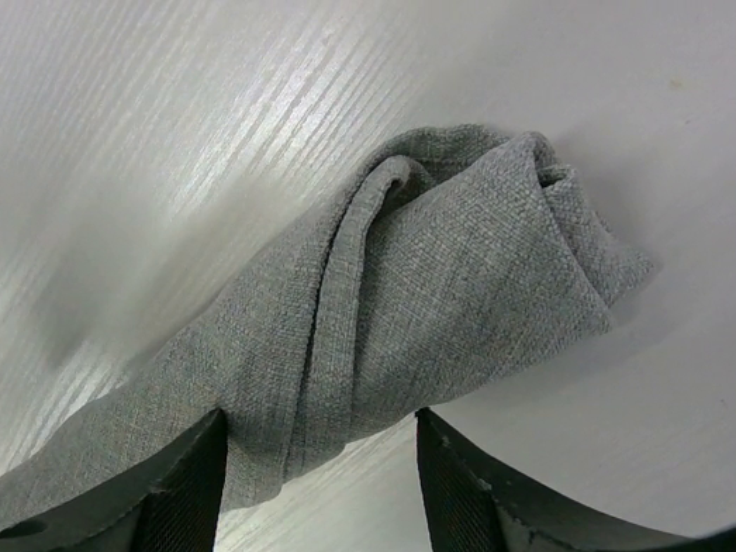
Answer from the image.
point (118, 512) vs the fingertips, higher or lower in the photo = lower
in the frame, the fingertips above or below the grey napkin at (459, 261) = below
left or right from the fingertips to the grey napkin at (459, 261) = right
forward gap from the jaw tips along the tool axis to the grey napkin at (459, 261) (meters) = 0.010
